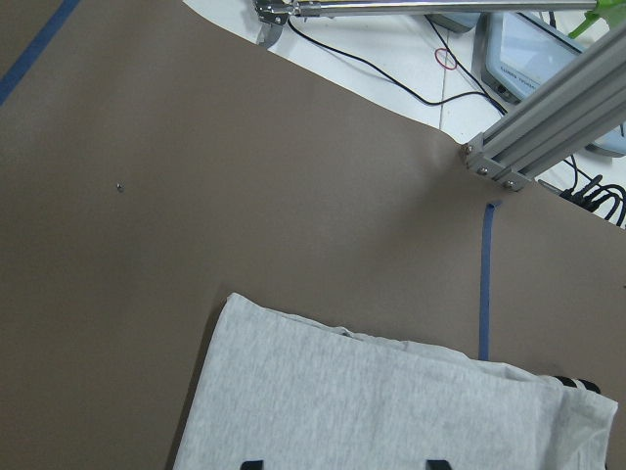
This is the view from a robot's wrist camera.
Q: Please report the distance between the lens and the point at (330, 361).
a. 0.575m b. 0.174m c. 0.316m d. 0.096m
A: c
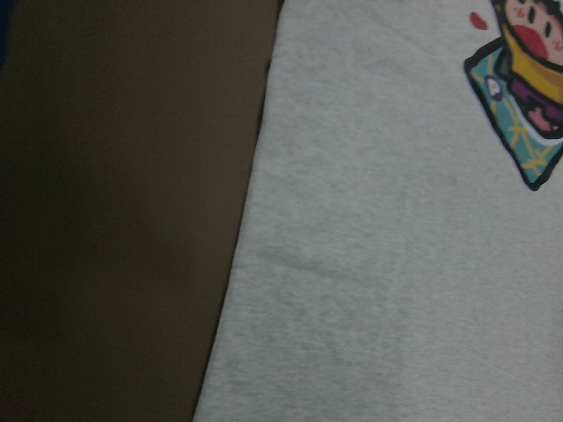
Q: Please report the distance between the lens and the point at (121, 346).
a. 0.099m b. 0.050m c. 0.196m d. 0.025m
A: c
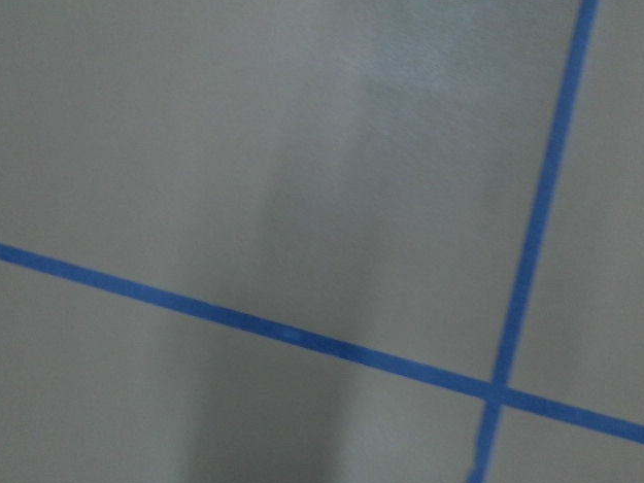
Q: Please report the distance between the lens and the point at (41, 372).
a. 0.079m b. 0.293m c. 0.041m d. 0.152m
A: b
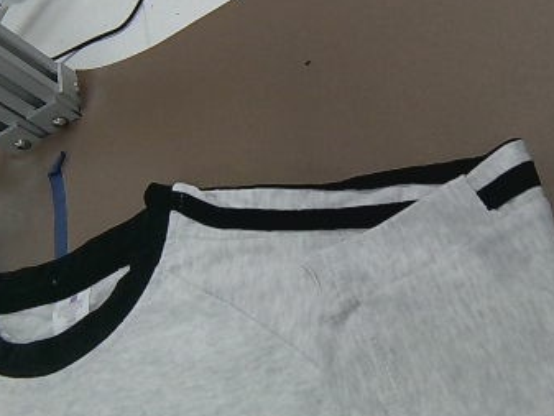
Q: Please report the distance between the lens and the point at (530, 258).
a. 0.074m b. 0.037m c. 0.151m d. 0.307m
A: d
